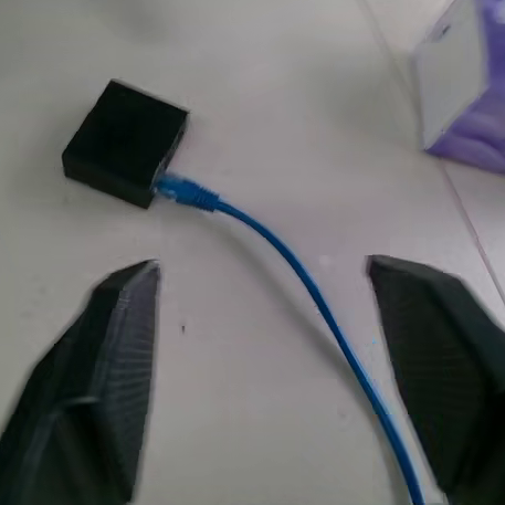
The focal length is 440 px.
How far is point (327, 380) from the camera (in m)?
0.194
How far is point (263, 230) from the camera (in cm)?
21.3
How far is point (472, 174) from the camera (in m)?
0.275
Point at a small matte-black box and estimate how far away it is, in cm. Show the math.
Position in the image: (124, 145)
Opposite edges: (83, 123), (167, 163)
Apparent span = √((167 - 83)² + (163 - 123)²) = 93 px
Real span ≈ 4.5 cm
Depth = focal length · real span / apparent span = 440 · 4.5 / 93 = 21.3 cm
